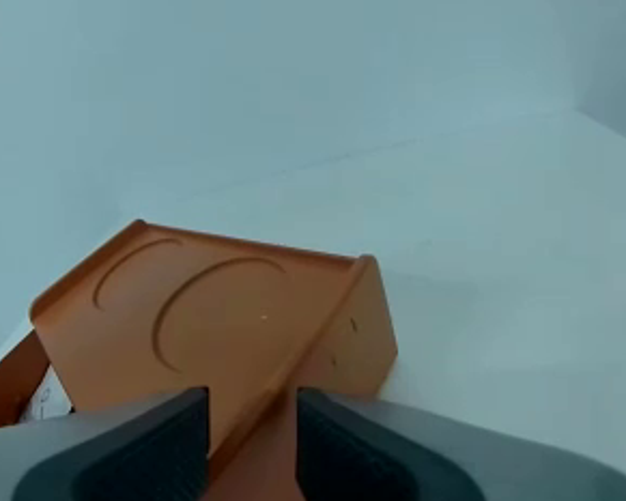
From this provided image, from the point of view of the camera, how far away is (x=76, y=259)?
2.207 ft

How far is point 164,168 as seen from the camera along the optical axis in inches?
20.26

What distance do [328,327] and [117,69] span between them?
522 millimetres

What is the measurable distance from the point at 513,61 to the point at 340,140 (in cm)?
26.7

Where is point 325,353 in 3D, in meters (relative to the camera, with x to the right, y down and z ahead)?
(0.006, 0.043, 0.133)

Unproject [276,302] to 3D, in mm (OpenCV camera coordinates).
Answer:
(-17, 24, 150)

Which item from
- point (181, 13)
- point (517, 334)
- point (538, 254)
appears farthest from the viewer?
point (181, 13)

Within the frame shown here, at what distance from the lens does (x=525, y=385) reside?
180 millimetres

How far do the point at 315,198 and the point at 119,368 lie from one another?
326mm

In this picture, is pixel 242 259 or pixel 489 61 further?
pixel 489 61

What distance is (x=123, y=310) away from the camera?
173mm

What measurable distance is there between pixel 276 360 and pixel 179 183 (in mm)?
484

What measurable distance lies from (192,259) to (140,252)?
60 mm

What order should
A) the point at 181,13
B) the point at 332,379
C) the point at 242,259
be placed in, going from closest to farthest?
1. the point at 332,379
2. the point at 242,259
3. the point at 181,13

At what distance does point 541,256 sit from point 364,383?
19.7 centimetres

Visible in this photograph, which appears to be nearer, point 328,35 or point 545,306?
point 545,306

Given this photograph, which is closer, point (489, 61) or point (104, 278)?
point (104, 278)

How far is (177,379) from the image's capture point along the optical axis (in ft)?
0.43

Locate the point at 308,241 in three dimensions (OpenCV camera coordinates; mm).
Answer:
(-4, -9, 355)

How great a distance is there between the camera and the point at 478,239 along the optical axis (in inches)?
11.30

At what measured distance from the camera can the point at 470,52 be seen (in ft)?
1.24

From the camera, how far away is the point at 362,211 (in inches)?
14.63

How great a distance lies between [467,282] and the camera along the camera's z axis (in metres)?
0.26
